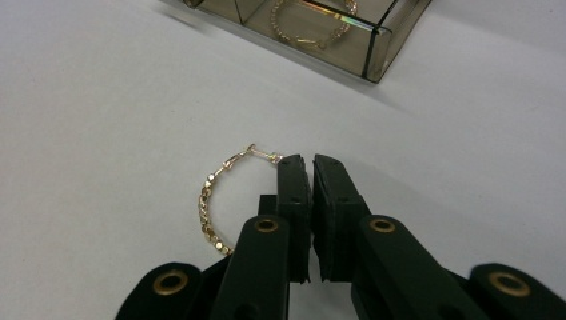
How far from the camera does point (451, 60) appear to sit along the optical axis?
0.134 m

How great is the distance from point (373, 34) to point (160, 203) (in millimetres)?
106

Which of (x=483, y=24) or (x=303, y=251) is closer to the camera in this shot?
(x=303, y=251)

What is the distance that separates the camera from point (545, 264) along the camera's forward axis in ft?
0.314

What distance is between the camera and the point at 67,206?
12.2 centimetres

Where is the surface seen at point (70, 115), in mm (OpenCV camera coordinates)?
(-105, -23, 143)

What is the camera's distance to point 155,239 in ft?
0.368

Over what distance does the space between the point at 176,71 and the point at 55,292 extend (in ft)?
0.354

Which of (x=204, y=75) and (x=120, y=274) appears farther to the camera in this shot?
(x=204, y=75)

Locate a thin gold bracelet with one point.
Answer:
[212, 200]

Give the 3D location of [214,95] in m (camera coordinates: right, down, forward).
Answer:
(-0.032, -0.031, 0.139)

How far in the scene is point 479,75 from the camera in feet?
0.424

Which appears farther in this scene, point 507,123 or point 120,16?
point 120,16

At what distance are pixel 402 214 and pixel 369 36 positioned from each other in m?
0.068

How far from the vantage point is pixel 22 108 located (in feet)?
0.484

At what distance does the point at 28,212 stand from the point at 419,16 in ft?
0.667

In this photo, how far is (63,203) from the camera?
4.82 inches

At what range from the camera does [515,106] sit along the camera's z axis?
12.1 cm
